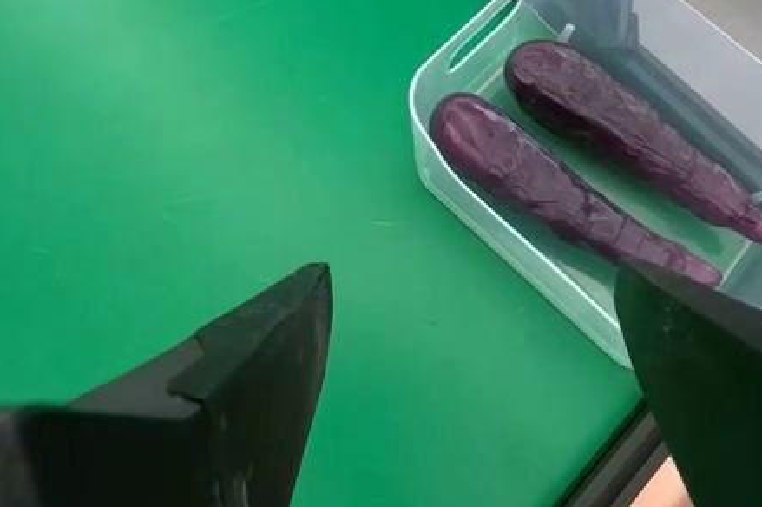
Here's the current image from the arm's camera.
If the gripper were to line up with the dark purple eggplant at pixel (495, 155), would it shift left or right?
right
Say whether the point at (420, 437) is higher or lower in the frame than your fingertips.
lower
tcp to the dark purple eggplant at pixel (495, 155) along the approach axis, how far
173 mm
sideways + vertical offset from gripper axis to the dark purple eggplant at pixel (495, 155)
right: 31 mm, down: 23 mm
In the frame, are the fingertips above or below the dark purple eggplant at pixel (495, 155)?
below
